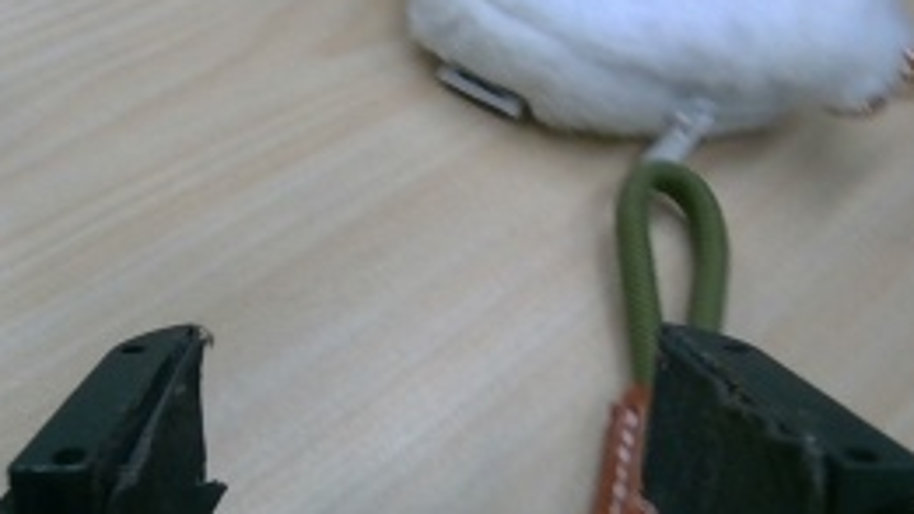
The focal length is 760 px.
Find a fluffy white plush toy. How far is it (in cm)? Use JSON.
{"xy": [628, 12], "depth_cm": 18.4}
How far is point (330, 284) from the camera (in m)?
0.165
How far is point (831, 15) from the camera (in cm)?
18.0
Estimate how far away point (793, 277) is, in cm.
17.7
